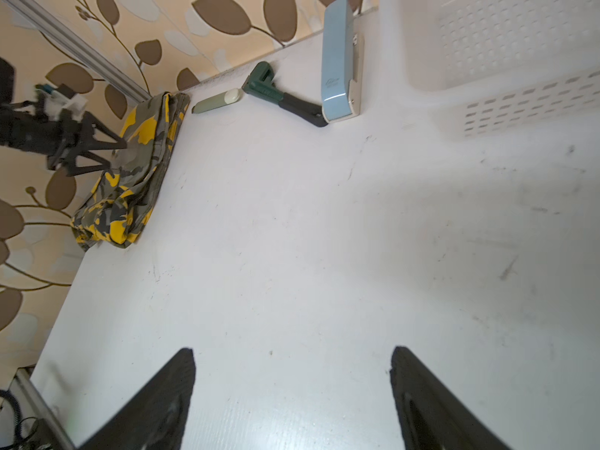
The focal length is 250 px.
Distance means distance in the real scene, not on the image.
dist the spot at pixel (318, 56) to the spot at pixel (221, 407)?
Estimated: 48.9 centimetres.
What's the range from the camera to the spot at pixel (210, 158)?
Roughly 47.1 centimetres.
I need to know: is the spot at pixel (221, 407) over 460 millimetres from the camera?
No
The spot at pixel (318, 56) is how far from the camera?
41.4 centimetres or so.
